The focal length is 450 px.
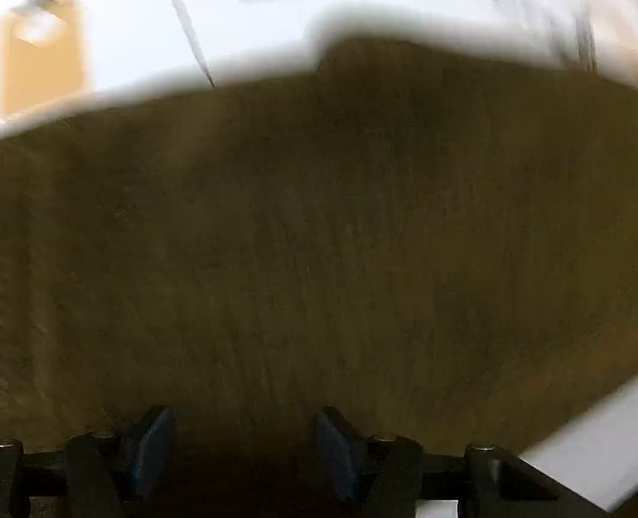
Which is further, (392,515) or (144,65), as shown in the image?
(144,65)

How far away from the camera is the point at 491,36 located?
339 millimetres

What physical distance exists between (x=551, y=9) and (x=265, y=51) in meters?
0.37

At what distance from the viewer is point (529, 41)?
0.36 m

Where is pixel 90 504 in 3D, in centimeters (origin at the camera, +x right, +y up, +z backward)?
(-3.8, -4.2, -6.1)

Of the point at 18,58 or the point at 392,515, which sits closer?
the point at 392,515

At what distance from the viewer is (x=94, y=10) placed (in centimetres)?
25.2

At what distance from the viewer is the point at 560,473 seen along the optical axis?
0.23 metres

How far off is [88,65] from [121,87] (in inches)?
1.27

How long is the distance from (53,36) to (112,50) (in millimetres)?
49

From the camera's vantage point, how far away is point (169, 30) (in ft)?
0.84

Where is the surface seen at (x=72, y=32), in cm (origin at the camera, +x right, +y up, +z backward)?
(-15.6, 15.9, -24.1)

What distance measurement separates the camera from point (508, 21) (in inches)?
14.14

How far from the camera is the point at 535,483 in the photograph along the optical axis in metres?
0.08

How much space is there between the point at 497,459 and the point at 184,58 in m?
0.26

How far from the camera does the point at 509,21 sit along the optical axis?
36.0cm

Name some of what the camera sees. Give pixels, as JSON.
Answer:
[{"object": "pants", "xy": [290, 242]}]
